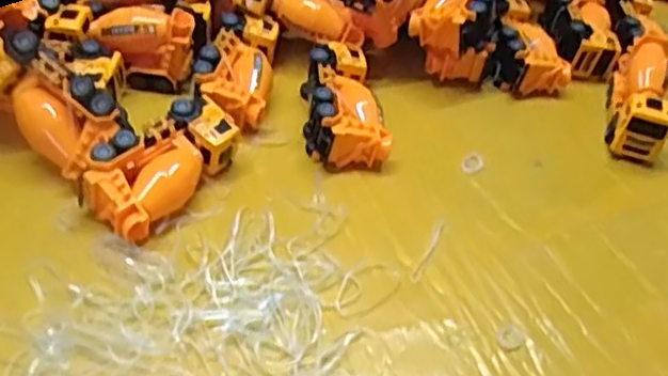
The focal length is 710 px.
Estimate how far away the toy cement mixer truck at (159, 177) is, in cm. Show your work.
Opposite edges: (98, 219), (226, 113)
True size ≈ 10.5 cm
Apparent size = √((226 − 98)² + (219 − 113)²) = 166 px
Depth = focal length × true size ÷ apparent size = 710 × 10.5 ÷ 166 = 44.9 cm
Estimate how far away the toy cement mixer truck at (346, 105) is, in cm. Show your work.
Opposite edges: (338, 41), (338, 169)
True size ≈ 9.3 cm
Apparent size = 169 − 41 = 128 px
Depth = focal length × true size ÷ apparent size = 710 × 9.3 ÷ 128 = 51.6 cm
